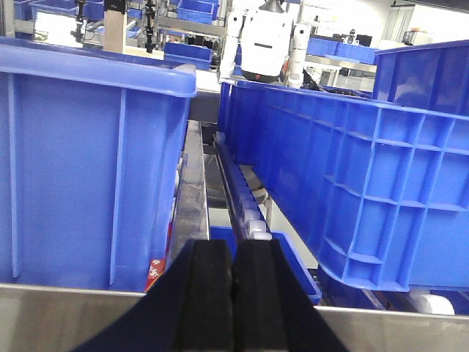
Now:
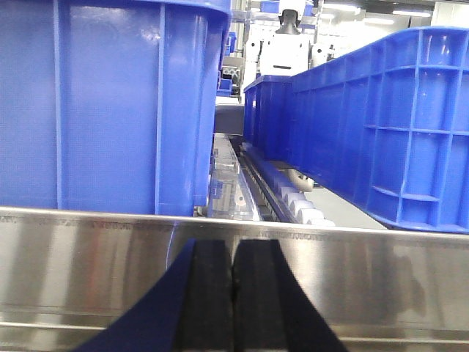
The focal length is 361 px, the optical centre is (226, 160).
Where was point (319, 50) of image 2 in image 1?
[301, 31]
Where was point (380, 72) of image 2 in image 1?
[342, 130]
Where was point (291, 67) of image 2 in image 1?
[272, 47]
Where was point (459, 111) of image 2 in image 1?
[409, 183]
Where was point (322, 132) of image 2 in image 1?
[288, 158]
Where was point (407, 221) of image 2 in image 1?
[352, 278]
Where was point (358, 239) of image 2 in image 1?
hidden
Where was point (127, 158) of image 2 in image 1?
[83, 225]
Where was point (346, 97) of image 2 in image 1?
[312, 136]
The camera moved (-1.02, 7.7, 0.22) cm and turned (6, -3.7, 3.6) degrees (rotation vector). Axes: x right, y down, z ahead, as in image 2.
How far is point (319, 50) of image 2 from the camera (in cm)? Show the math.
In image 1: (301, 31)
Lens distortion: small
Without the rotation = (301, 31) rotated by (-6, 3.7, -3.6) degrees = (316, 66)
Disparity in y = 66 - 50 = 16 px
Pixels from centre = 66 - 160 = -94 px
Depth = (focal length * move down - pixels from centre * move ahead) / disparity = (361 * 7.7 - (-94) * 0.22) / 16 = (2779.7 - (-20.68)) / 16 = 2800.38 / 16 = 175.0 cm
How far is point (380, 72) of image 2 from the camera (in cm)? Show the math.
In image 1: (342, 130)
Lens distortion: small
Without the rotation = (342, 130) rotated by (-6, 3.7, -3.6) degrees = (367, 160)
Disparity in y = 160 - 72 = 88 px
Pixels from centre = 160 - 160 = 0 px
Depth = (focal length * move down - pixels from centre * move ahead) / disparity = (361 * 7.7 - 0 * 0.22) / 88 = (2779.7 - 0) / 88 = 2779.7 / 88 = 31.6 cm
